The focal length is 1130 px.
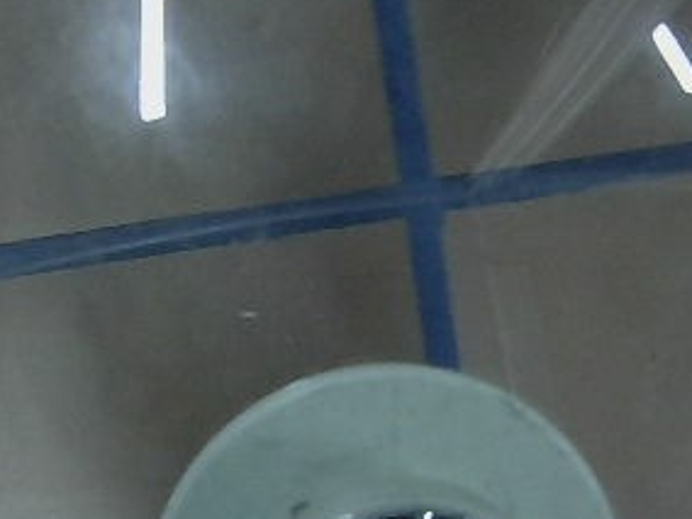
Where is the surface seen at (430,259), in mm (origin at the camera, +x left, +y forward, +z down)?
(-24, 328, 0)

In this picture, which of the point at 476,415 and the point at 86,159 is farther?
the point at 86,159

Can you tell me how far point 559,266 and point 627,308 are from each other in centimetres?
2.4

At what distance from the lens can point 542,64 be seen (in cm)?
32.6

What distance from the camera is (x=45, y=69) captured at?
0.312 metres

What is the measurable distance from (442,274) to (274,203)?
0.174 feet

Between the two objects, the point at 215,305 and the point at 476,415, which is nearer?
the point at 476,415

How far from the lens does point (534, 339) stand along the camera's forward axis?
33.3 centimetres

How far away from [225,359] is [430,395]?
0.165 meters

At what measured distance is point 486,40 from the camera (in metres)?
0.324

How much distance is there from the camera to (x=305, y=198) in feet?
1.059

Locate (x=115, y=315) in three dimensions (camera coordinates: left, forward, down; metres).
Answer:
(0.066, 0.319, 0.016)

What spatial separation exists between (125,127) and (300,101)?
0.050m

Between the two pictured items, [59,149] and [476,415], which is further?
[59,149]

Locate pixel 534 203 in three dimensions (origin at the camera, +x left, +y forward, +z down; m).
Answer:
(-0.055, 0.330, -0.016)

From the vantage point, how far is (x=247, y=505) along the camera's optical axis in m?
0.163

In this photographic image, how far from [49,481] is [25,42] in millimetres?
125

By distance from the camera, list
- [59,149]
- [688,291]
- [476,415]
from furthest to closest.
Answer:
[688,291] → [59,149] → [476,415]

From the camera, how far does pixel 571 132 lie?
32.9 cm

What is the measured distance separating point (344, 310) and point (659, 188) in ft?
0.323

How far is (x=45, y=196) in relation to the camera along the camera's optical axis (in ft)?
1.033

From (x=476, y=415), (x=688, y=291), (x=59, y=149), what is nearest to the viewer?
(x=476, y=415)

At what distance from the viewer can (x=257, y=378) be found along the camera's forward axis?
0.325m
